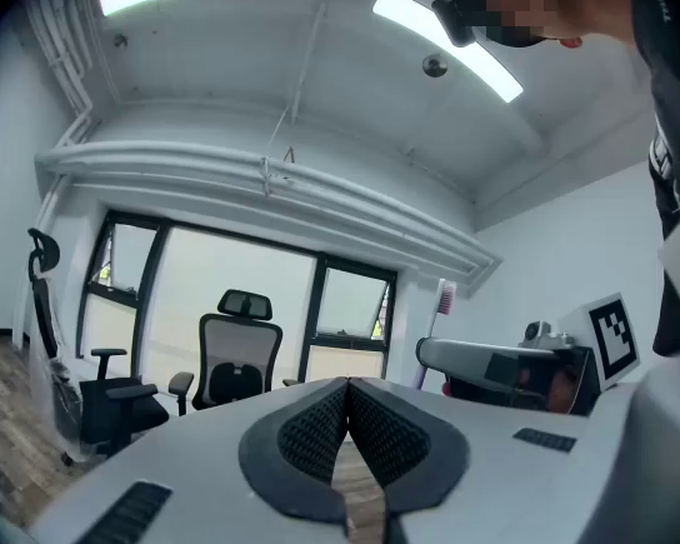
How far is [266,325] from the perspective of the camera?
1.238m

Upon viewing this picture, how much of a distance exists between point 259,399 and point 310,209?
1773 mm

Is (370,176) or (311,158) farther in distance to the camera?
(370,176)

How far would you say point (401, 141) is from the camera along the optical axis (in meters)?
2.123

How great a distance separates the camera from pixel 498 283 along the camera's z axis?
6.182 feet

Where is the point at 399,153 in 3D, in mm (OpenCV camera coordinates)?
(765, -1578, 2214)

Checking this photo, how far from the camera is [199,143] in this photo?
1.455 meters

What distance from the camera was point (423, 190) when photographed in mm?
2198

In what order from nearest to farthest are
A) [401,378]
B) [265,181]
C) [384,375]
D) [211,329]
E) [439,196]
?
[211,329]
[265,181]
[401,378]
[384,375]
[439,196]

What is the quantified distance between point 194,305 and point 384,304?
210.5cm

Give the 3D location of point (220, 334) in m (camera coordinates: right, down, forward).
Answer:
(-0.760, 0.386, 1.046)

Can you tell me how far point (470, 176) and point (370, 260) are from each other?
2082mm

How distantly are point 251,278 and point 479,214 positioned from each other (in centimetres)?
316.6

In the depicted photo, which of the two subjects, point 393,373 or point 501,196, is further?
point 501,196

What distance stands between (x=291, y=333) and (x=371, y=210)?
141.9 centimetres

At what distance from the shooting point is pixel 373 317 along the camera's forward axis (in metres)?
2.184

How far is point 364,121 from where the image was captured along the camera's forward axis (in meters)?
1.951

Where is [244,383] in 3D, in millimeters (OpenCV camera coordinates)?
(-602, 683, 988)

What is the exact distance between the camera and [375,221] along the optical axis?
1.714m

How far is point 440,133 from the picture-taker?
1870 millimetres

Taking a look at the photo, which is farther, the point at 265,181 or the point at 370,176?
the point at 370,176

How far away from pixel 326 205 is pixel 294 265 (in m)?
0.758

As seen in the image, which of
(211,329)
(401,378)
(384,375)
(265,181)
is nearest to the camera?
(211,329)
